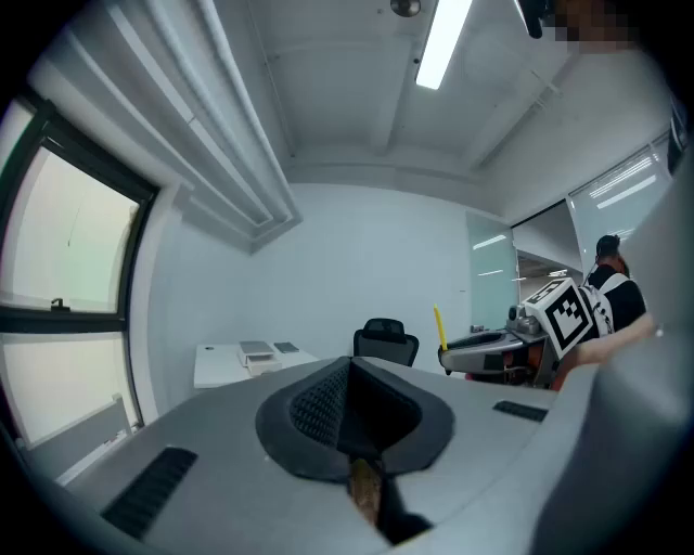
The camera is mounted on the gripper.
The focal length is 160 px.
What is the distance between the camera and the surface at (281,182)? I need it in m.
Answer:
1.049m
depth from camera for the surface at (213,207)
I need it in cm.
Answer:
99.1cm
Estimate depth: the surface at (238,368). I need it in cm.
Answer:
75.6cm
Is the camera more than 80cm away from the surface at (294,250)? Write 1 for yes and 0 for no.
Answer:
1
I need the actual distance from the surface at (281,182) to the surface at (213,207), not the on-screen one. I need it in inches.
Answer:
22.6in
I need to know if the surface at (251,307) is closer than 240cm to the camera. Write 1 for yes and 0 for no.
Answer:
1
